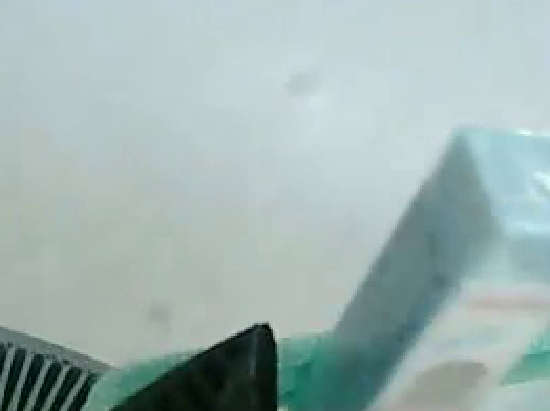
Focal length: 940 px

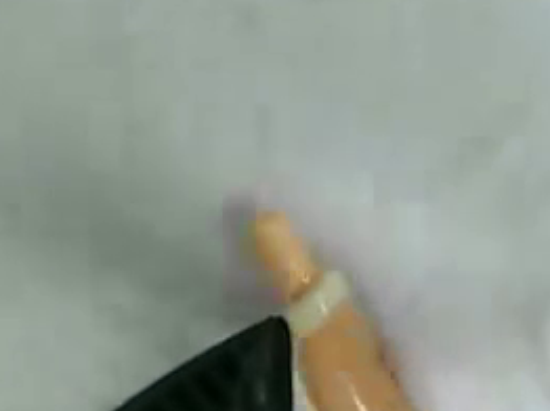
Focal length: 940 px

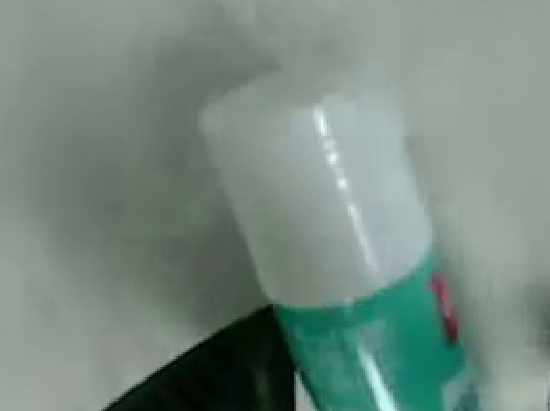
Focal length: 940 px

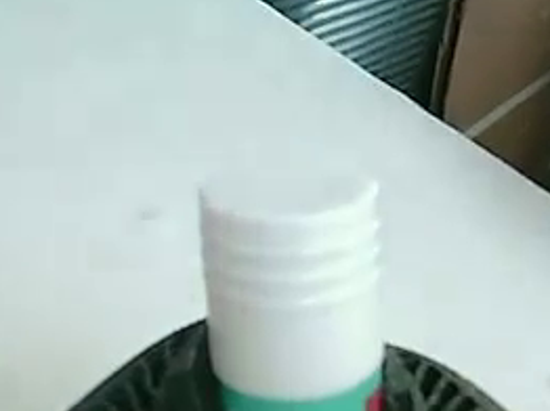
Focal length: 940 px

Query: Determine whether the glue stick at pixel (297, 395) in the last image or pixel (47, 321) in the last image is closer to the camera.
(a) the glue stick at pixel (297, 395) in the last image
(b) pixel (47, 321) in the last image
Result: a
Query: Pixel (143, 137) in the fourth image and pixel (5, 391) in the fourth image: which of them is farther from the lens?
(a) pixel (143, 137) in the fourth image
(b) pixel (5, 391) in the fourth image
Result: a
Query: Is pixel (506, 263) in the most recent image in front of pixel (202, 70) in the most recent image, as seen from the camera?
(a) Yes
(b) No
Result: a
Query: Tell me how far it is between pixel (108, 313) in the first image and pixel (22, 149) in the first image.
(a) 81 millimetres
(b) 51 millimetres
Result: a
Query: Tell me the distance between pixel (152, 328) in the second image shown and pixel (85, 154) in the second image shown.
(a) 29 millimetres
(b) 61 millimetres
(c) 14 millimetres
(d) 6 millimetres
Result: a
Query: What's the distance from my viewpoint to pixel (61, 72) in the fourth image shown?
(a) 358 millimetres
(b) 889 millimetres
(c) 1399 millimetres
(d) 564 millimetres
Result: d
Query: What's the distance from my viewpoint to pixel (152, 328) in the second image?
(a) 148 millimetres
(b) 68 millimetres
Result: a
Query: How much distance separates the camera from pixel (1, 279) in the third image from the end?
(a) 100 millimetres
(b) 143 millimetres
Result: b
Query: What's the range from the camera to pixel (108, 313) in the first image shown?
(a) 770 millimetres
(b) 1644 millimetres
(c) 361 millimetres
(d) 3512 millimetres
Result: c
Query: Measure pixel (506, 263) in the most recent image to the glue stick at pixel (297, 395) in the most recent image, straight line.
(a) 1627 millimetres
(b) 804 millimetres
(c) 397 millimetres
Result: c
